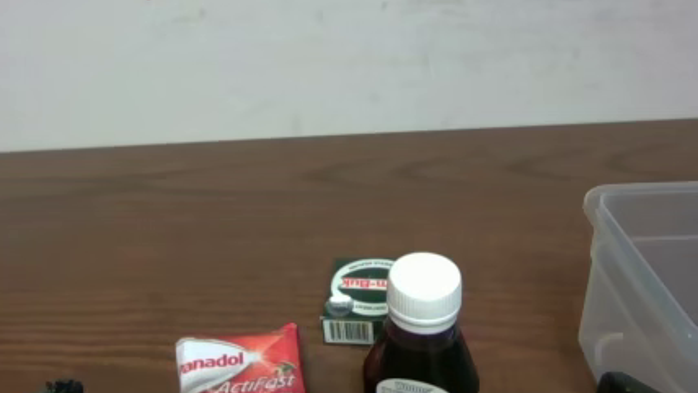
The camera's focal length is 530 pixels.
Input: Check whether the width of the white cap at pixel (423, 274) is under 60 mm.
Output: Yes.
